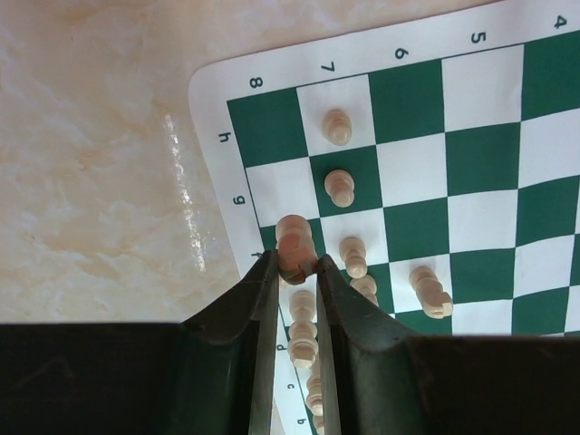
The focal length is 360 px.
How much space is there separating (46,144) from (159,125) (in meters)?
0.068

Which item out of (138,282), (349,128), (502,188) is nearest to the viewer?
(349,128)

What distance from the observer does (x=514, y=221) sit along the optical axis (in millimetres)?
205

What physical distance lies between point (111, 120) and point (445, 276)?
21.7 centimetres

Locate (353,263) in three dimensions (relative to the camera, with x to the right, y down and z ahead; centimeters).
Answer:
(3.3, 2.5, 19.5)

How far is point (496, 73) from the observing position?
0.177 meters

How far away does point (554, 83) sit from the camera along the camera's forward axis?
17.8cm

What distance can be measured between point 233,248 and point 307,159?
72mm

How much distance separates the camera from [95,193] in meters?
0.209

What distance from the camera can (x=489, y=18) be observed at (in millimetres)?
168

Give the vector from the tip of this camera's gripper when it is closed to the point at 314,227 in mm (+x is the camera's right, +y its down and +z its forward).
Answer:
(11, -14, 62)

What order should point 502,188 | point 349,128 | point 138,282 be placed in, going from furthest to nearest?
point 138,282 > point 502,188 > point 349,128

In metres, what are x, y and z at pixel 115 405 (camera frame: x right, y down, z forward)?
(-0.015, 0.016, 0.030)

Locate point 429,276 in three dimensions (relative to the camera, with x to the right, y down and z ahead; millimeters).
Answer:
(81, 35, 211)

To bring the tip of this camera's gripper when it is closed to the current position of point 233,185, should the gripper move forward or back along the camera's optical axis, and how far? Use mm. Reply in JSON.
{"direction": "forward", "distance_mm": 54}

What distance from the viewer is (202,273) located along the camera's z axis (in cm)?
22.7

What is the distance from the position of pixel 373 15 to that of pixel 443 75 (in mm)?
46

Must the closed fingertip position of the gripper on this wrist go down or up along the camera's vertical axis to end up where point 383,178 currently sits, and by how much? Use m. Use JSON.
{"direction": "up", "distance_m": 0.042}

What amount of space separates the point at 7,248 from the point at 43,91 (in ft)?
0.351

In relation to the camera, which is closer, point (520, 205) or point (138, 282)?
point (520, 205)

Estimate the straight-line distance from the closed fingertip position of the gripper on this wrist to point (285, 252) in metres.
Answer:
0.008

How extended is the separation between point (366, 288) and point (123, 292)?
0.159 m

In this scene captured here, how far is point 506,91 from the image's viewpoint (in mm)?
180

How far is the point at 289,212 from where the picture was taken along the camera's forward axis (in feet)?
0.684

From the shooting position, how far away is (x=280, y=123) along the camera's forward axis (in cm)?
19.0
